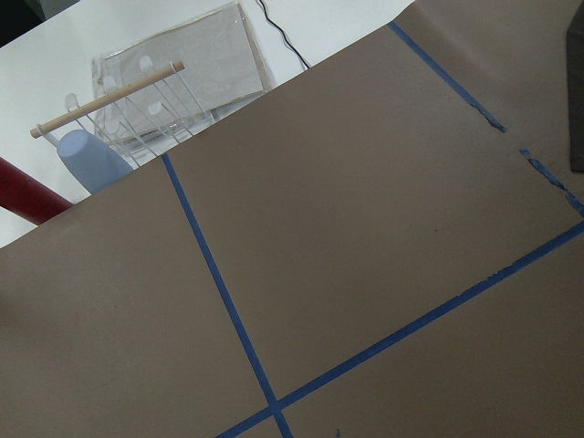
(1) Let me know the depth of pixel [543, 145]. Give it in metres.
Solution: About 0.510 m.
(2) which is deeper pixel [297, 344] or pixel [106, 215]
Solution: Pixel [106, 215].
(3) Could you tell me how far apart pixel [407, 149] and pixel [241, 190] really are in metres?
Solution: About 0.229 m.
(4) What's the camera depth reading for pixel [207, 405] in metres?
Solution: About 0.480 m.
